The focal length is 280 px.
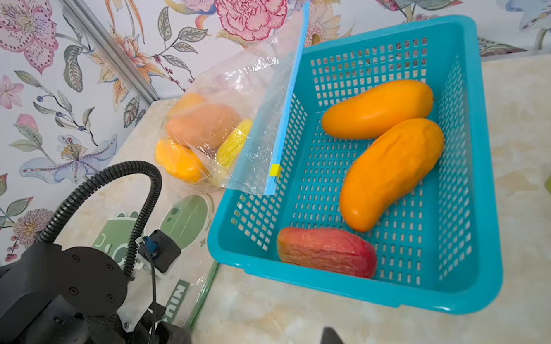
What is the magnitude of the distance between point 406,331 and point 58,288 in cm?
31.4

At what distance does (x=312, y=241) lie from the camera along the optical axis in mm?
323

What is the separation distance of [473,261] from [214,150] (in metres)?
0.343

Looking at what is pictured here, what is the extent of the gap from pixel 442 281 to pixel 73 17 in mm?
895

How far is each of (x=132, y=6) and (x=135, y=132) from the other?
0.933 ft

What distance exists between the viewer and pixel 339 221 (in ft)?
1.236

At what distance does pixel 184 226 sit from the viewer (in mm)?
486

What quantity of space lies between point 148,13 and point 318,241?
23.98 inches

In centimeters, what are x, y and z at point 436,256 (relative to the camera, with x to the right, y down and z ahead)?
(17.6, 8.7, 31.0)

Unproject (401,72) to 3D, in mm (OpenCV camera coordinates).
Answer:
(185, -136, 432)

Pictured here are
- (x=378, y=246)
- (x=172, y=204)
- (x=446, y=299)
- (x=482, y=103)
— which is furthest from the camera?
(x=172, y=204)

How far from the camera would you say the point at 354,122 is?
0.411 metres

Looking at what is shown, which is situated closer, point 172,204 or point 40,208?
point 172,204

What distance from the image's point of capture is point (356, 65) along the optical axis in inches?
17.59

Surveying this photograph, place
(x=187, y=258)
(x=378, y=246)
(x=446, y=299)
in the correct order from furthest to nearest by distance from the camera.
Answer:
(x=187, y=258) → (x=378, y=246) → (x=446, y=299)

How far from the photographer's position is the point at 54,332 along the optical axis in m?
0.170

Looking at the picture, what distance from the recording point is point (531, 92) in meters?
0.401

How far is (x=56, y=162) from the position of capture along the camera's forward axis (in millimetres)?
655

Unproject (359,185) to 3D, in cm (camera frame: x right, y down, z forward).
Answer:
(10.0, 1.6, 34.0)

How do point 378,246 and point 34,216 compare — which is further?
point 34,216

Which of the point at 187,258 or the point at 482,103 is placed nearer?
the point at 482,103

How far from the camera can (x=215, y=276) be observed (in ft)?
1.321

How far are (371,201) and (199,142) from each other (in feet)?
0.844
